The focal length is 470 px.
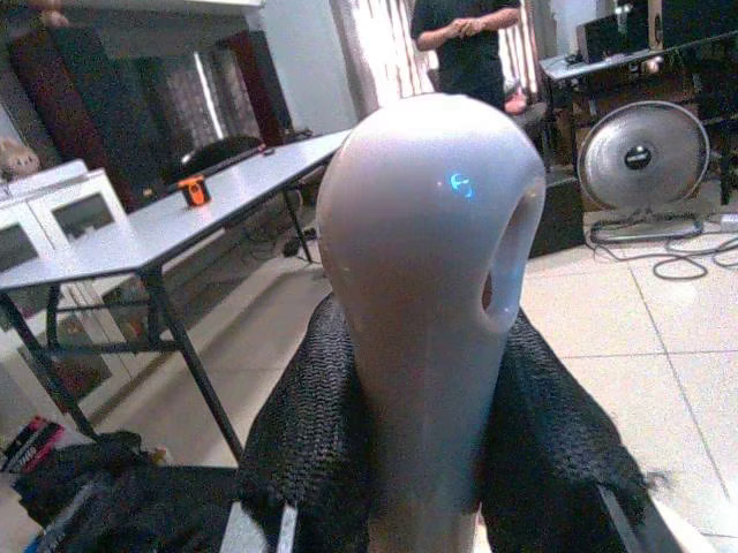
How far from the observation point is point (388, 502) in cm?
7.2

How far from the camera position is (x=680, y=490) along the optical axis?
88.5cm

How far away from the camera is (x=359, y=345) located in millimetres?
62

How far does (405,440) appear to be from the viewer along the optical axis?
0.064 metres

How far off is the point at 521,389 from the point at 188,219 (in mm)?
1255

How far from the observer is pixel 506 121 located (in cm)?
6.8

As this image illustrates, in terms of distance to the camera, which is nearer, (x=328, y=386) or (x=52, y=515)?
(x=328, y=386)

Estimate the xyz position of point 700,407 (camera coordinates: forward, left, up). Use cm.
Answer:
(103.2, -73.3, -29.0)

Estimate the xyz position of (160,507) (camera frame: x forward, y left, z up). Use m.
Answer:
(0.864, 0.385, -0.426)

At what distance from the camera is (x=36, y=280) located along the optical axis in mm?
1031

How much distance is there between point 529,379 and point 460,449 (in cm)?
1.4

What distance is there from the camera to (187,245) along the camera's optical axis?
39.93 inches

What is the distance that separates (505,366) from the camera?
71 millimetres

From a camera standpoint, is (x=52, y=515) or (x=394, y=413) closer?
(x=394, y=413)

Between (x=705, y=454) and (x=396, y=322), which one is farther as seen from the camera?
(x=705, y=454)

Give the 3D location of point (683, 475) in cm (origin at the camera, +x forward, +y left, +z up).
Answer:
(91.0, -61.2, -38.8)

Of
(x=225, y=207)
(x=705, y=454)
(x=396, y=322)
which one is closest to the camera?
(x=396, y=322)

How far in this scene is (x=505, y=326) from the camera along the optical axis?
0.062m

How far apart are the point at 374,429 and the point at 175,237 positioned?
1.069 meters

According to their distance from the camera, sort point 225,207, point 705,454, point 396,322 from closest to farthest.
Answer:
1. point 396,322
2. point 705,454
3. point 225,207

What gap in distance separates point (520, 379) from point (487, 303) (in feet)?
0.051

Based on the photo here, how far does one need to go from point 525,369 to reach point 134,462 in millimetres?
1220
